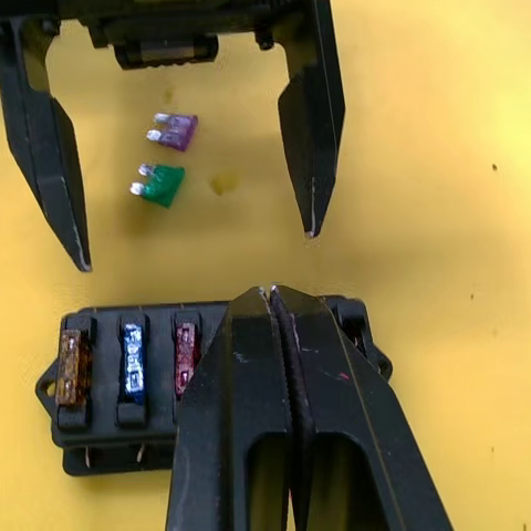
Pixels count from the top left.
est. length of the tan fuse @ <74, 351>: 0.019 m
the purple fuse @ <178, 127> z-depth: 0.187 m
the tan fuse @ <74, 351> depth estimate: 0.112 m
